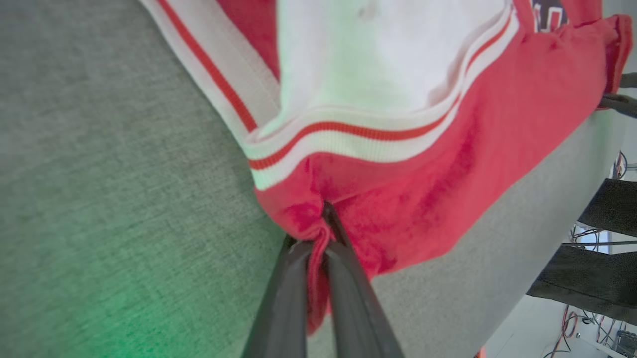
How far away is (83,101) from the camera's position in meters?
0.069

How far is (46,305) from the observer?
6.8cm

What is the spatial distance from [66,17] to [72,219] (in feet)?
0.193

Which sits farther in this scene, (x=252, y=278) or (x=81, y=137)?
(x=252, y=278)

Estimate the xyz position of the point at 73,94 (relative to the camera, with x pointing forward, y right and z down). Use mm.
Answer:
(68, -70, -22)

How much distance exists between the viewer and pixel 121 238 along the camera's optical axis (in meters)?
0.074

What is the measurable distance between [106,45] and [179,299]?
0.271 feet

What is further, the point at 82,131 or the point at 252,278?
the point at 252,278

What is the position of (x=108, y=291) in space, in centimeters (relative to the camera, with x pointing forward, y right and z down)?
(7.3, -6.5, 3.7)

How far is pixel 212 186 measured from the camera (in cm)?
8.2

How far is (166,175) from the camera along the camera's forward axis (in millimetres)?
77

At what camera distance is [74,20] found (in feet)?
0.219

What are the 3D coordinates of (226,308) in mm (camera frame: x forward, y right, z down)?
(87, -33, 49)

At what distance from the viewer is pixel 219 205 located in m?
0.084

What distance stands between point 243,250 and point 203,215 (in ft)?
0.062

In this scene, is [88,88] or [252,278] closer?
[88,88]

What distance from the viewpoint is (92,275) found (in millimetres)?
72

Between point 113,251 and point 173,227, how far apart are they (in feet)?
0.060

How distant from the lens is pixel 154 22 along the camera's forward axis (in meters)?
0.074

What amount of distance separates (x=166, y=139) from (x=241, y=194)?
0.029 metres
